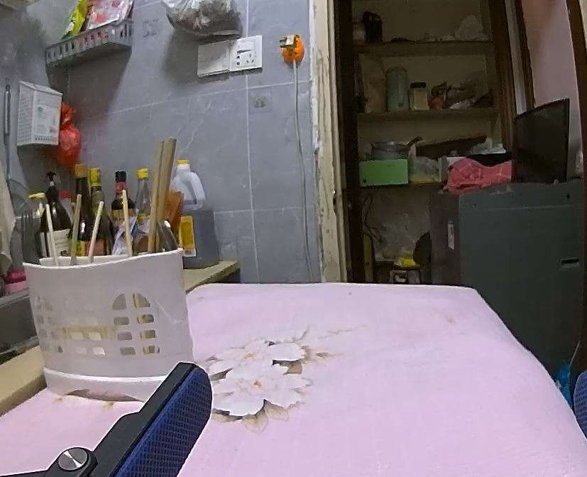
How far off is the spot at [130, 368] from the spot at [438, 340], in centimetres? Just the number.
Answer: 31.1
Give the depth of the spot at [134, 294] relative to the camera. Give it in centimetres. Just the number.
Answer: 35.7
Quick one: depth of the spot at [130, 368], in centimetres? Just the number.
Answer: 36.1
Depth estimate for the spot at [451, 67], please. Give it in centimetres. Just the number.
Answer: 211.7
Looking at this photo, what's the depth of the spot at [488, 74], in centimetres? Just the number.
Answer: 205.3
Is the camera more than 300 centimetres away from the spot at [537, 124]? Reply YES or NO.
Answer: NO
